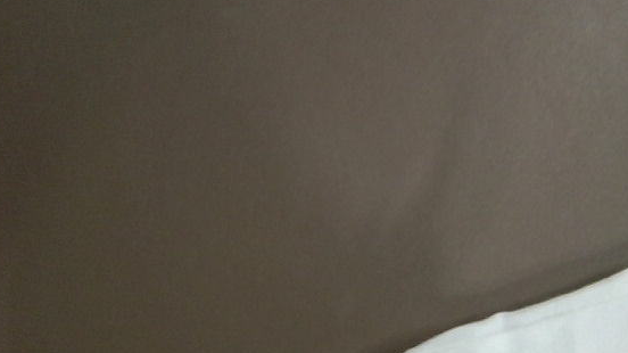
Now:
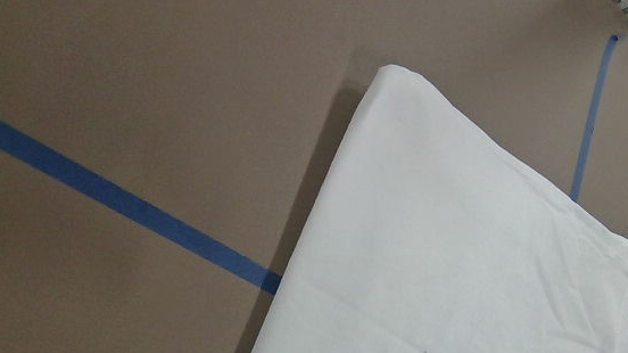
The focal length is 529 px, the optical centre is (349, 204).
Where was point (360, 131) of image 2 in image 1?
out of view
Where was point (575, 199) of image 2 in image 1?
out of view
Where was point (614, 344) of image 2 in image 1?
out of view
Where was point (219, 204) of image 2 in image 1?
out of view
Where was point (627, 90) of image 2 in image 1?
out of view
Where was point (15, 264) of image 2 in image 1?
out of view
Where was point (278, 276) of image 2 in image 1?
out of view
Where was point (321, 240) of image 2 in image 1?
out of view
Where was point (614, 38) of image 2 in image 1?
out of view
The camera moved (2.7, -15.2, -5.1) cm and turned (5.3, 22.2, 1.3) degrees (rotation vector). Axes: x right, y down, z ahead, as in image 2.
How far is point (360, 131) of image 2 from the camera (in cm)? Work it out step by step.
In image 1: out of view, so can't triangulate
Depth by eye ≈ 30.5 cm
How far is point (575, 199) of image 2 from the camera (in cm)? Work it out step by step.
In image 1: out of view, so can't triangulate
Depth by eye ≈ 41.3 cm
